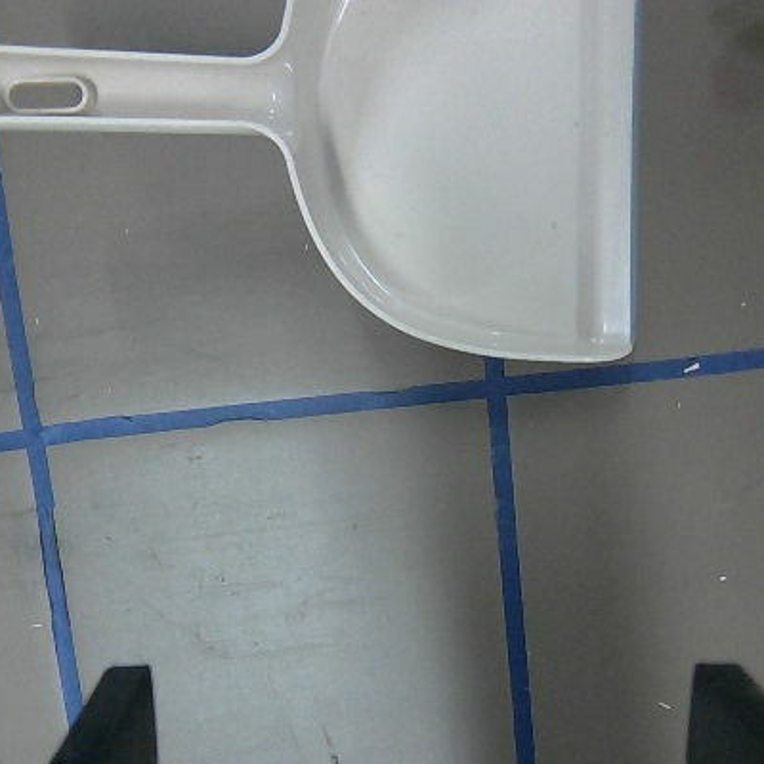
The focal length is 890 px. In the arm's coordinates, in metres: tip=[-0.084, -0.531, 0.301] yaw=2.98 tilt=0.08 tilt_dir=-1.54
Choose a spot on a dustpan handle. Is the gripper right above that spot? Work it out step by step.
Dustpan handle: pixel (10, 86)
Spot straight below the gripper: (404, 454)
Offset right in the picture ≈ -0.156 m
Offset up in the picture ≈ 0.160 m
Picture right, in the arm's axes = (cos(yaw), sin(yaw)) = (cos(2.98), sin(2.98)) = (-0.987, 0.161)
Picture up, in the arm's axes = (-sin(yaw), cos(yaw)) = (-0.161, -0.987)
Move = offset right · picture right + offset up · picture up = -0.156 · (-0.987, 0.161) + 0.160 · (-0.161, -0.987) = (0.128, -0.183) m
New position = tip + move = (-0.084, -0.531) + (0.128, -0.183) = (0.044, -0.714) m
Distance to move = √(0.128² + (-0.183)²) = 0.223 m
Lined up (within 0.02 m)? 0.223 ≥ 0.02, so no
